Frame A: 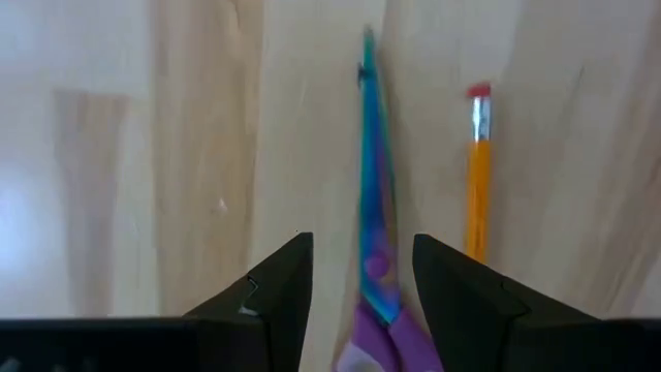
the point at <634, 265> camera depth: 14.7 centimeters
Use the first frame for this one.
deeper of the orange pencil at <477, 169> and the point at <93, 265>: The point at <93, 265>
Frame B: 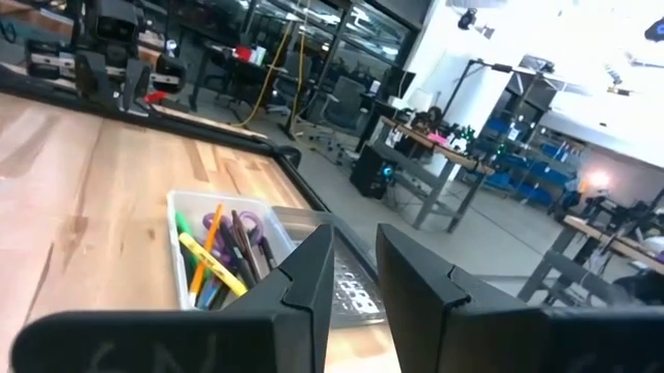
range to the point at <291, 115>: 444.1 centimeters
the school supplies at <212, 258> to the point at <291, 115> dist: 424.6 centimeters
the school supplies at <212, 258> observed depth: 33.1 centimeters
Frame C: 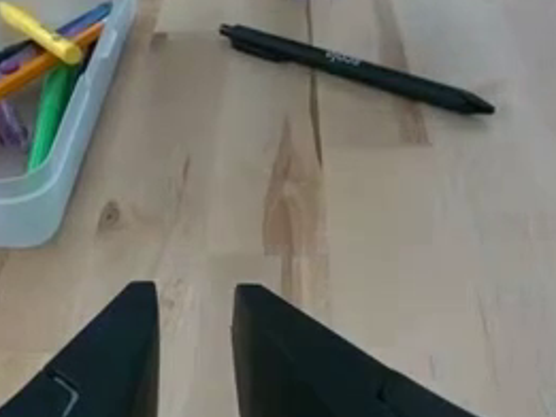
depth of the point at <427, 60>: 35.3 centimeters
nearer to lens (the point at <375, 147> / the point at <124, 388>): The point at <124, 388>
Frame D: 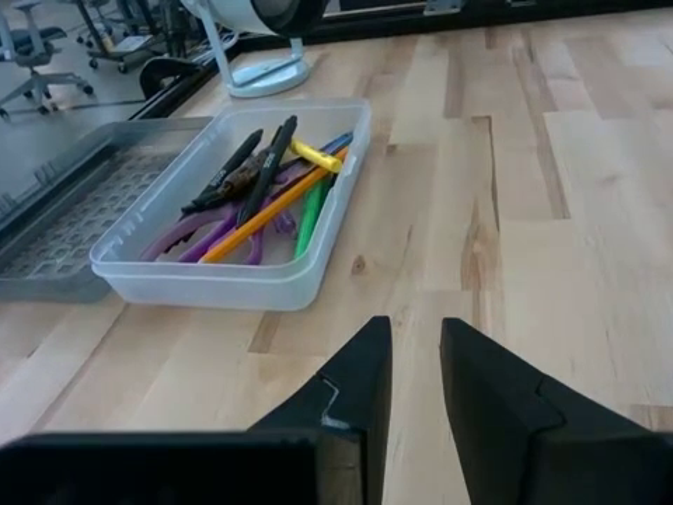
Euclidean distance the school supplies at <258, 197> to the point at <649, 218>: 24.6 centimeters
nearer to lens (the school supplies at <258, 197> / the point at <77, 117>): The school supplies at <258, 197>
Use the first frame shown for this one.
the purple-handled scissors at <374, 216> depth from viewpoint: 14.3 centimeters
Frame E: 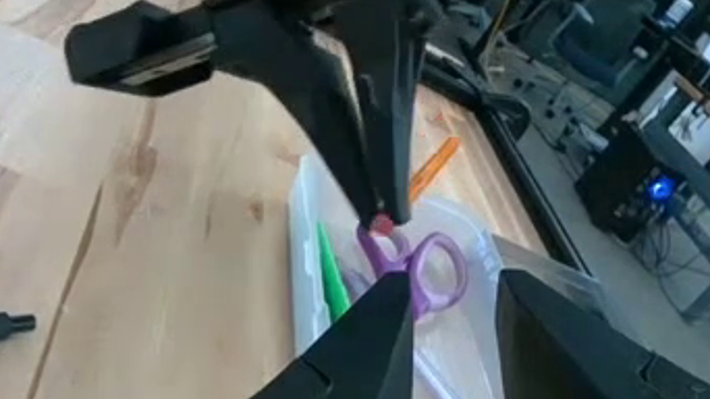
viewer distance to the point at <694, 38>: 344.7 centimeters
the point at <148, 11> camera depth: 23.9 centimeters
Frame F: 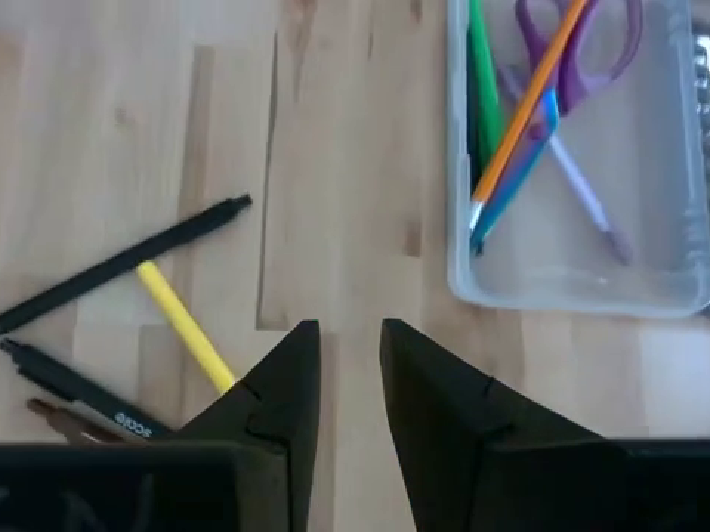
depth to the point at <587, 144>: 29.1 centimeters
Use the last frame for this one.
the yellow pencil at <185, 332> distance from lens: 22.6 centimeters
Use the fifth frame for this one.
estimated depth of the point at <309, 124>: 23.2 centimeters
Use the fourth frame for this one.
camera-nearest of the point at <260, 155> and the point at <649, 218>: The point at <649, 218>
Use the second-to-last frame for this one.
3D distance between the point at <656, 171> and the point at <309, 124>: 333.8 centimeters
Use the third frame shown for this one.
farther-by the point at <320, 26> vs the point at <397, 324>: 14.7 centimeters
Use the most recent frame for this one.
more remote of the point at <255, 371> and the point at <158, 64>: The point at <158, 64>
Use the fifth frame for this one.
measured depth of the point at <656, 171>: 321.5 centimeters
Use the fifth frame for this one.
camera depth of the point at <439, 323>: 38.3 centimeters
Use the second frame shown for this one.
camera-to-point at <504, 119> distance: 510.3 centimeters
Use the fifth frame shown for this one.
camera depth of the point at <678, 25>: 354.1 centimeters
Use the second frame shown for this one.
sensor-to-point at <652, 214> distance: 229.5 centimeters
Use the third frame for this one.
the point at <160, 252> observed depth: 25.7 centimeters
